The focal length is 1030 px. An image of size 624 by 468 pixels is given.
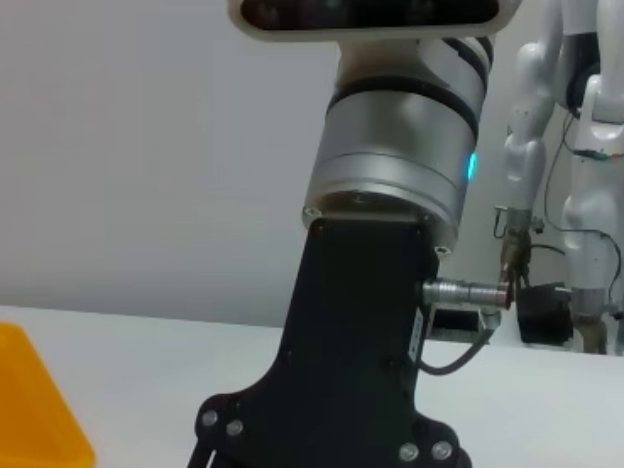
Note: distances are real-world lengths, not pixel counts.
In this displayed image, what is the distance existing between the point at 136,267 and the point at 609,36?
1.196 m

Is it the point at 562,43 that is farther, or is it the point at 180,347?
the point at 562,43

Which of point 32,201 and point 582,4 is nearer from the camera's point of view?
point 32,201

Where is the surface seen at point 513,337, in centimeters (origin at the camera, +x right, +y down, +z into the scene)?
(40.0, 20.6, 207.6)

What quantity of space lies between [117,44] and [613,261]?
1259 mm

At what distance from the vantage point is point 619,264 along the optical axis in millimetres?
1848

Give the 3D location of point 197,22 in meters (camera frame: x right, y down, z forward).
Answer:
(-0.085, -0.157, 0.764)

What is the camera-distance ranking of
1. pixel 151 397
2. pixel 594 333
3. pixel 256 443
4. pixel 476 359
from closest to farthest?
pixel 256 443, pixel 151 397, pixel 476 359, pixel 594 333

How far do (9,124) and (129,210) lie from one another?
0.113m

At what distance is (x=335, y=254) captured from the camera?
1.102 feet

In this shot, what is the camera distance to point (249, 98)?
2.559ft

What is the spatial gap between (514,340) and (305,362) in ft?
5.918

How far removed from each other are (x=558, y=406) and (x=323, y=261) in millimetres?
393

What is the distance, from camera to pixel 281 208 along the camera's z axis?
31.67 inches

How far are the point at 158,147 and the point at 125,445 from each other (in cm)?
27.7

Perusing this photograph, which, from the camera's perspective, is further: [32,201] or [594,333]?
[594,333]

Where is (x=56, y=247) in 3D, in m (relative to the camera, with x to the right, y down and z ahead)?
(-0.204, 0.011, 0.815)

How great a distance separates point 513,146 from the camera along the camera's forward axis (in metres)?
2.286

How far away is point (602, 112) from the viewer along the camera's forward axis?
1.785 meters

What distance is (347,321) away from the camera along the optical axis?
1.063ft

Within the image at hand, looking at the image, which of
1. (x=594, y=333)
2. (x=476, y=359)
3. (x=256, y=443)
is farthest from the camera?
(x=594, y=333)

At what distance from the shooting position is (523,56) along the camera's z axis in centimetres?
221.3

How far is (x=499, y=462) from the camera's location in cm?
60.1
